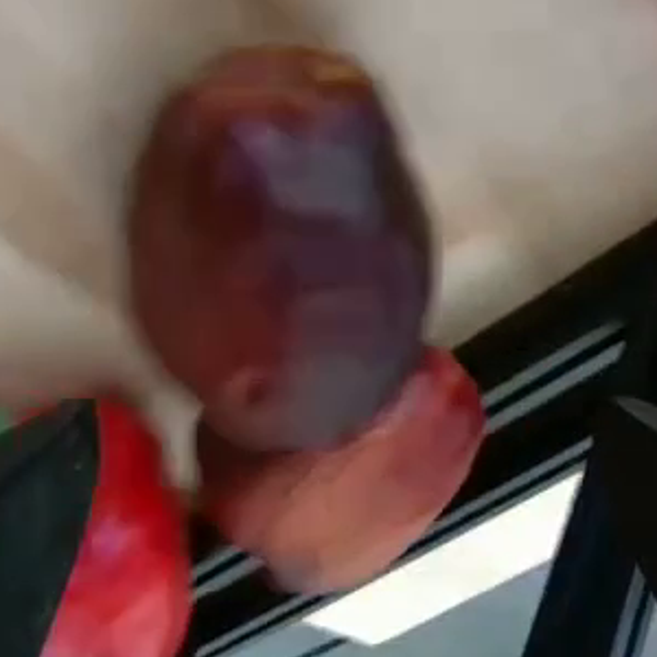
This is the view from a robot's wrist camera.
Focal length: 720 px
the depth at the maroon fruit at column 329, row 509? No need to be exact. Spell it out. Seven inches.
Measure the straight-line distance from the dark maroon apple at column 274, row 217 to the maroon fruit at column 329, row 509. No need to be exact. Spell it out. Three inches.
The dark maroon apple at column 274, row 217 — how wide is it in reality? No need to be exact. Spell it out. Two inches.
